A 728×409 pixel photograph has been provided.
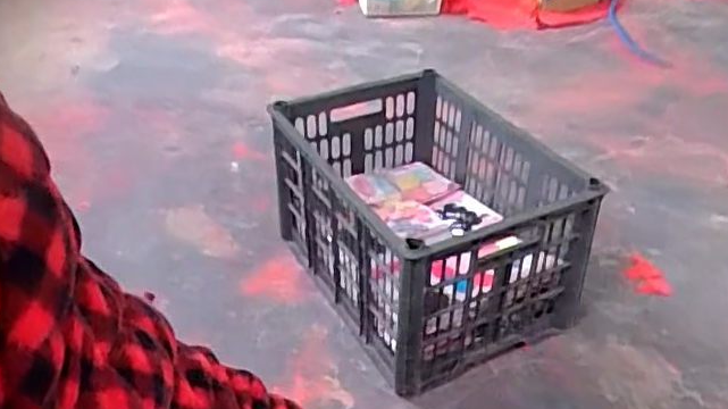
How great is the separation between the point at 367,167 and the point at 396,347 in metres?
0.503

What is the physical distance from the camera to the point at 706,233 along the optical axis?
4.434 feet

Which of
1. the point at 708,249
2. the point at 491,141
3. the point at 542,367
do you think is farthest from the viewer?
the point at 708,249

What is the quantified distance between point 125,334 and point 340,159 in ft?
3.699

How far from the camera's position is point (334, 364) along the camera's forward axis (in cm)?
107.4

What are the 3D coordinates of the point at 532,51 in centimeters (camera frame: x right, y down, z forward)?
(50.7, -45.8, 208.9)

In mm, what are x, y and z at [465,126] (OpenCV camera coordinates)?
(178, -136, 1218)

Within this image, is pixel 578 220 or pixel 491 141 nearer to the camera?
pixel 578 220

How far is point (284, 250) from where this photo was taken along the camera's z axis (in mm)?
1354

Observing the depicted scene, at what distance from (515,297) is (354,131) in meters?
0.522

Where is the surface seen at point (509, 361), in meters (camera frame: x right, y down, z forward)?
(0.229, 0.248, 1.073)

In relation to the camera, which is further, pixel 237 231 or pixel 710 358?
pixel 237 231

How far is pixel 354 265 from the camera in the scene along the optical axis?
109.8 centimetres

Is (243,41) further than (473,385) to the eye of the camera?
Yes

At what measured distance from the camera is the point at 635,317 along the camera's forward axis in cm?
115.2

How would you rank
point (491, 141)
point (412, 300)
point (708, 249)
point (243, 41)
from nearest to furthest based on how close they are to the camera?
point (412, 300) < point (491, 141) < point (708, 249) < point (243, 41)

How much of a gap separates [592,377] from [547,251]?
0.210 metres

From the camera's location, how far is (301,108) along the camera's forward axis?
1.265 meters

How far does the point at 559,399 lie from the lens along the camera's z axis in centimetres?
101.6

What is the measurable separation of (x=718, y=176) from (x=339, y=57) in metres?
1.193

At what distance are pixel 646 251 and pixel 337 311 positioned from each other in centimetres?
58.6

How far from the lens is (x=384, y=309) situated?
3.378ft

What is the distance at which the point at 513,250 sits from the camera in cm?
96.7
